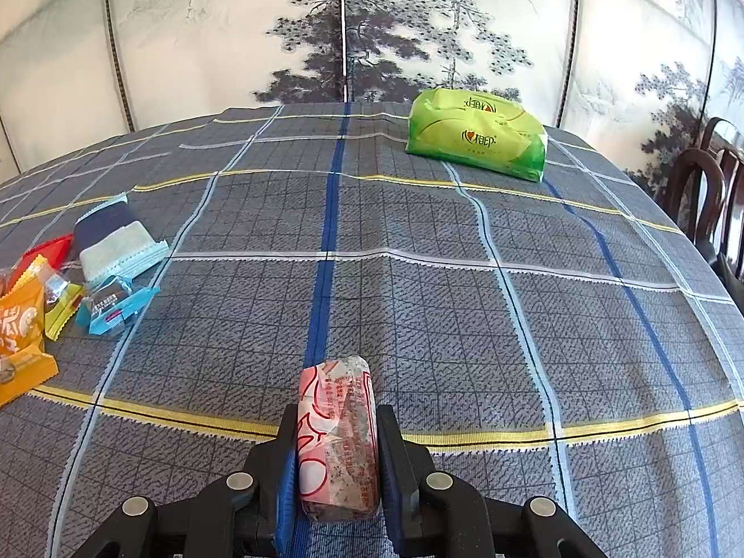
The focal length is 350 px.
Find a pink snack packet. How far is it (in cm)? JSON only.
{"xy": [336, 407], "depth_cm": 10.5}
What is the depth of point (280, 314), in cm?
17.0
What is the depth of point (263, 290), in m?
0.182
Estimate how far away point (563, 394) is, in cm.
13.0
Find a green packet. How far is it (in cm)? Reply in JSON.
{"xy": [455, 125], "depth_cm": 26.1}
